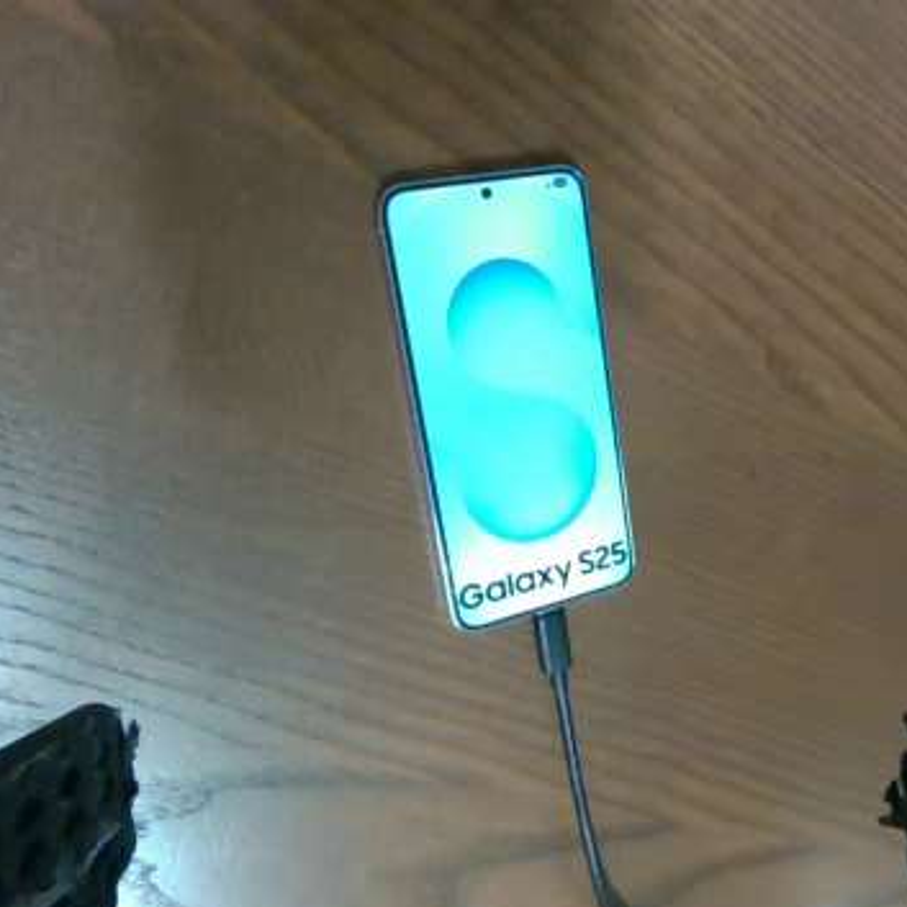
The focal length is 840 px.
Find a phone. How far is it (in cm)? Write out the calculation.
Pixel: (489, 253)
Edges: (478, 175), (538, 611)
Apparent size = √((538 - 478)² + (611 - 175)²) = 440 px
Physical size ≈ 14.4 cm
Depth = focal length · physical size / apparent size = 840 · 14.4 / 440 = 27.5 cm
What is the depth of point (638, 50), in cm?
28.5
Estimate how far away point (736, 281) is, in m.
0.314
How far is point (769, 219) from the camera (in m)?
0.316
